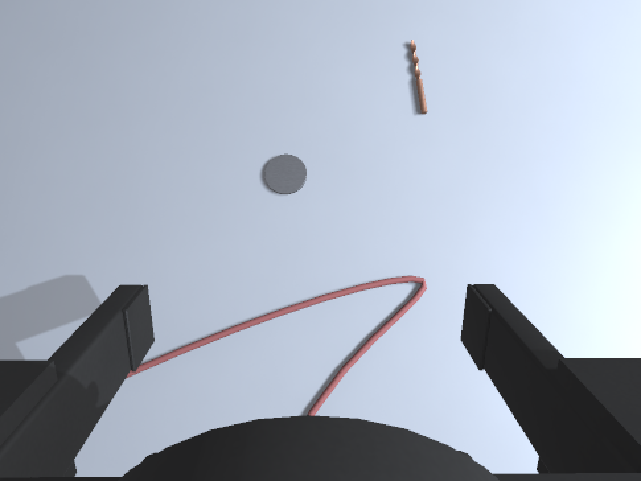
* **the coin near (286, 173) camera range:** 11 in
* **the point at (128, 226) distance from the coin near (286, 173):** 4 in
* **the point at (406, 124) vs the point at (200, 418) closest:** The point at (200, 418)
* **the point at (545, 329) distance from lens:** 10 in
* **distance from camera to the point at (452, 286):** 10 in
* **viewer distance to the point at (605, 225):** 11 in
